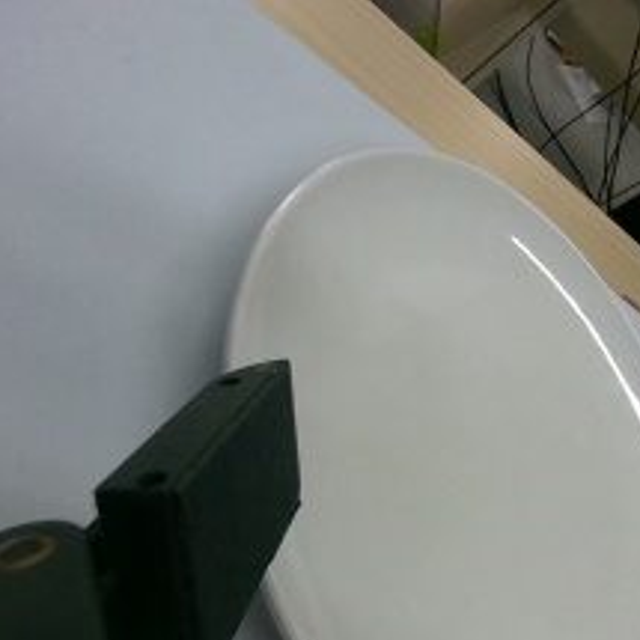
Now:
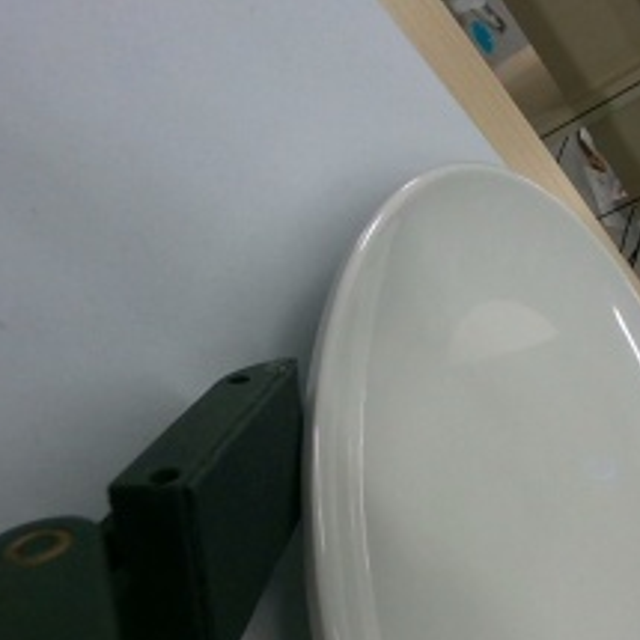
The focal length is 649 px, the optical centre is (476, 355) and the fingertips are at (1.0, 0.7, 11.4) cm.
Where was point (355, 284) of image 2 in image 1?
[254, 286]
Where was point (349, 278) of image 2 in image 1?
[248, 281]
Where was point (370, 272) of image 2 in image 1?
[274, 273]
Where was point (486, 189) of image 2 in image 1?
[388, 170]
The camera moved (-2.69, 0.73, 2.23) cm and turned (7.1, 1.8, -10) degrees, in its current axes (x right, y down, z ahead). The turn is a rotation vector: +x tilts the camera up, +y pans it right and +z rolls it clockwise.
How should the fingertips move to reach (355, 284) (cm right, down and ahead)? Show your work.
In image 1: (254, 286)
Lens distortion: small
Without the rotation = (254, 286) rotated by (-7.1, -1.8, 10) degrees = (242, 327)
Disparity in x = 242 - 355 = -113 px
Pixels from centre = 242 - 476 = -234 px
Depth = (focal length × move right - pixels from centre × move ahead) / disparity = (649 × (-2.69) - (-234) × 2.23) / (-113) = (-1745.81 - (-521.82)) / (-113) = -1223.99 / (-113) = 10.8 cm
Right of the camera = (x - centre x) × depth / focal length = (355 - 476) × 10.8 / 649 = -2.0 cm
Down from the camera = (y - centre y) × depth / focal length = (284 - 355) × 10.8 / 649 = -1.2 cm
From the fingertips = (right, down, depth) - fingertips = (-2.0, -1.2, 10.8) - (1.0, 0.7, 11.4) = (-3.0, -1.9, -0.6) cm
Between the fingers? no
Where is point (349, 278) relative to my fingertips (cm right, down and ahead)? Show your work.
In image 1: (248, 281)
Lens distortion: small
Without the rotation = (248, 281) rotated by (-7.1, -1.8, 10) degrees = (237, 321)
Disparity in x = 237 - 349 = -112 px
Pixels from centre = 237 - 476 = -239 px
Depth = (focal length × move right - pixels from centre × move ahead) / disparity = (649 × (-2.69) - (-239) × 2.23) / (-112) = (-1745.81 - (-532.97)) / (-112) = -1212.84 / (-112) = 10.8 cm
Right of the camera = (x - centre x) × depth / focal length = (349 - 476) × 10.8 / 649 = -2.1 cm
Down from the camera = (y - centre y) × depth / focal length = (278 - 355) × 10.8 / 649 = -1.3 cm
From the fingertips = (right, down, depth) - fingertips = (-2.1, -1.3, 10.8) - (1.0, 0.7, 11.4) = (-3.1, -2.0, -0.6) cm
Between the fingers? no
